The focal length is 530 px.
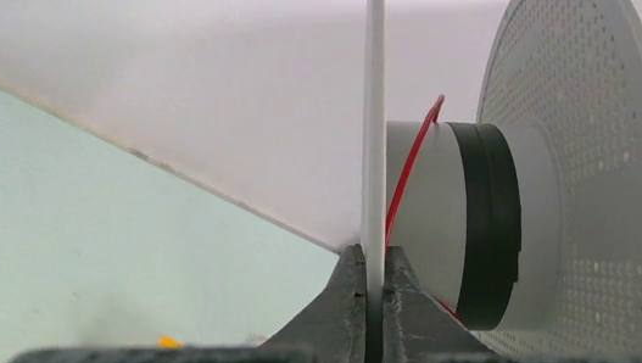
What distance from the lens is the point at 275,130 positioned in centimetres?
83.1

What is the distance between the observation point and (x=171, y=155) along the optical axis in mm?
810

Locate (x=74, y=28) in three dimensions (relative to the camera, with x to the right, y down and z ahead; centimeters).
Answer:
(-27.6, -17.3, 63.4)

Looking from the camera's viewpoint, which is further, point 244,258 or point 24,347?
point 244,258

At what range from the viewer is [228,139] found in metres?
0.819

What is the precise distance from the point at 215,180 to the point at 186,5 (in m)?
0.308

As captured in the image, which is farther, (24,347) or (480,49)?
(480,49)

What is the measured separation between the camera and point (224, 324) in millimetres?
696

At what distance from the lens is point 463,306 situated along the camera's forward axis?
0.530 feet

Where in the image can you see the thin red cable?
(408, 165)

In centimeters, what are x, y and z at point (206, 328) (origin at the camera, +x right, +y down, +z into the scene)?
(-13.9, 18.2, 66.5)

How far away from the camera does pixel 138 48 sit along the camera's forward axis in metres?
0.669

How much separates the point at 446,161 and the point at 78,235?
0.529 meters

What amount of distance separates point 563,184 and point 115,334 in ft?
1.703

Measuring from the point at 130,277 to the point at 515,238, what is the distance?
0.549 meters

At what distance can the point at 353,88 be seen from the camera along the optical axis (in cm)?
80.7

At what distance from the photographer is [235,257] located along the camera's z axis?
31.75 inches

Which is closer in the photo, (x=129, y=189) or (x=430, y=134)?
(x=430, y=134)
